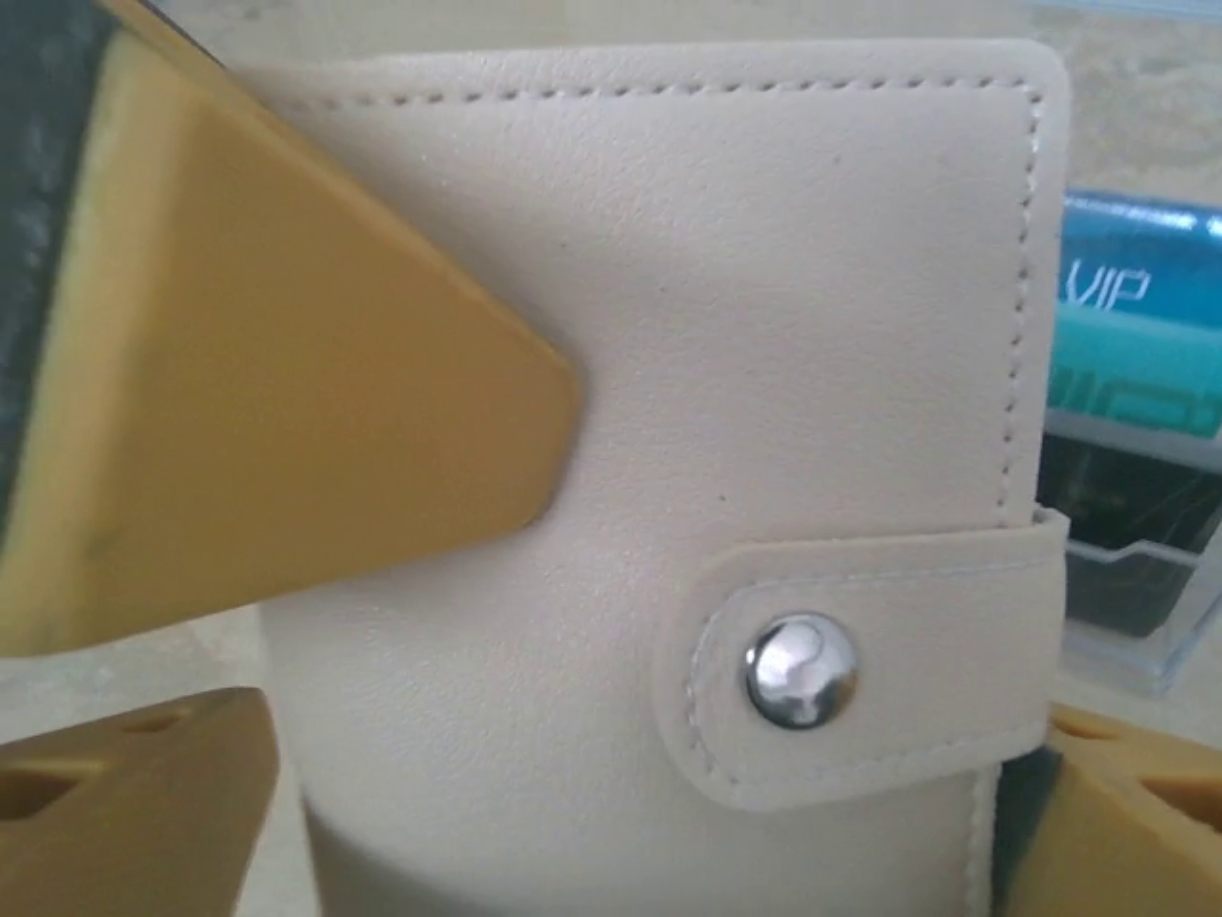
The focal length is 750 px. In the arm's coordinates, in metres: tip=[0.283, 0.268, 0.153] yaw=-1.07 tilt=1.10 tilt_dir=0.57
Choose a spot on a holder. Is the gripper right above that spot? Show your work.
Holder: pixel (650, 383)
Where the gripper would land: (612, 725)
Offset right in the image ≈ 0.010 m
Offset up in the image ≈ 0.015 m
Image right, in the arm's axes = (cos(yaw), sin(yaw)) = (cos(-1.07), sin(-1.07)) = (0.480, -0.877)
Image up, in the arm's axes = (-sin(yaw), cos(yaw)) = (0.877, 0.480)
Move = offset right × image right + offset up × image up = 0.010 × (0.480, -0.877) + 0.015 × (0.877, 0.480) = (0.018, -0.002) m
Target = tip + move = (0.283, 0.268) + (0.018, -0.002) = (0.301, 0.266) m
Distance to move = √(0.018² + (-0.002)²) = 0.018 m
Lined up (within 0.02 m)? 0.018 < 0.02, so yes
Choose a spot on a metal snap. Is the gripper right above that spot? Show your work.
Metal snap: pixel (800, 671)
Where the gripper would land: (612, 725)
Offset right in the image ≈ 0.020 m
Offset up in the image ≈ -0.005 m, after correcting for the viewing angle (in raw pixels, the point is above the landing spot)
Image right, in the arm's axes = (cos(yaw), sin(yaw)) = (cos(-1.07), sin(-1.07)) = (0.480, -0.877)
Image up, in the arm's axes = (-sin(yaw), cos(yaw)) = (0.877, 0.480)
Move = offset right × image right + offset up × image up = 0.020 × (0.480, -0.877) + (-0.005) × (0.877, 0.480) = (0.005, -0.020) m
Target = tip + move = (0.283, 0.268) + (0.005, -0.020) = (0.288, 0.248) m
Distance to move = √(0.005² + (-0.020)²) = 0.021 m
Lined up (within 0.02 m)? 0.021 ≥ 0.02, so no
